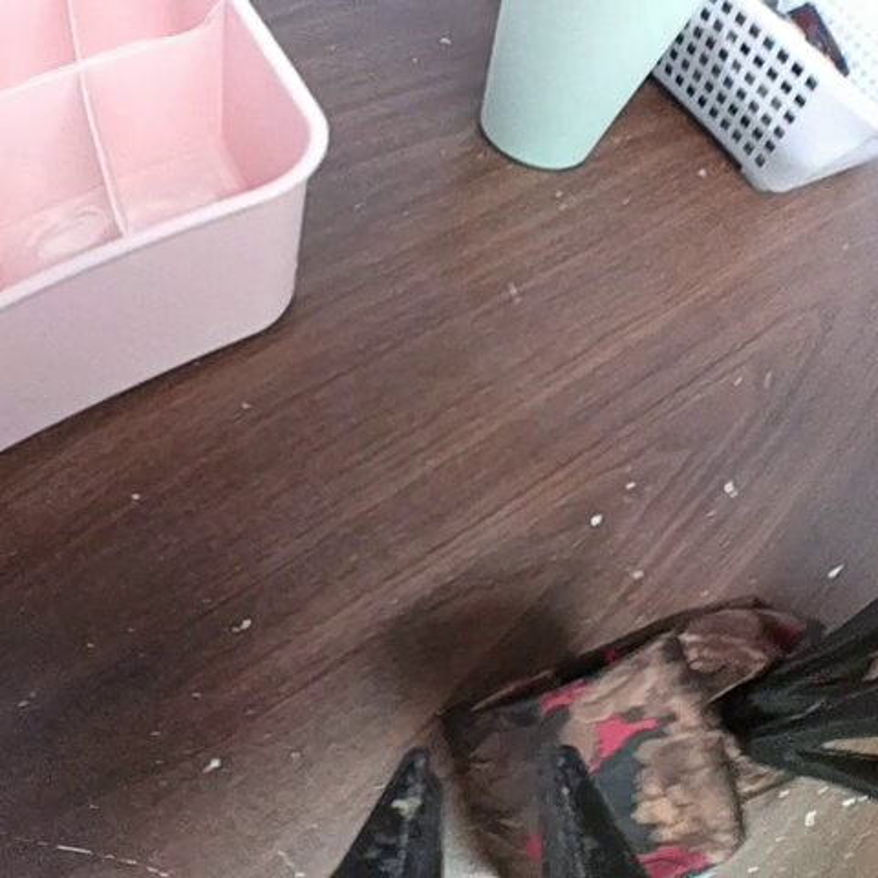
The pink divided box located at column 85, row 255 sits 13 centimetres from the camera.
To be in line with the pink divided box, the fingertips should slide 10 centimetres left.
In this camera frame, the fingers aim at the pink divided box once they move up.
